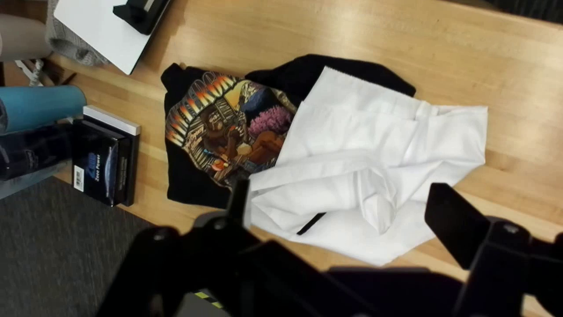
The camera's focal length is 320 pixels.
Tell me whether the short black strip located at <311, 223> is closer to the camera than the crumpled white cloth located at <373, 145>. no
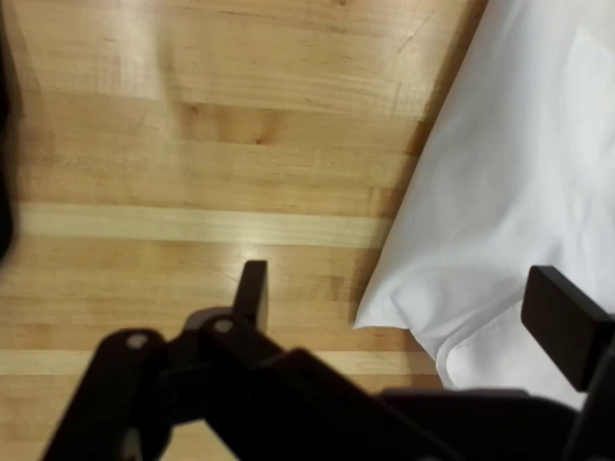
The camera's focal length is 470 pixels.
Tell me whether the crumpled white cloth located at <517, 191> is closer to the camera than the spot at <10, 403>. yes
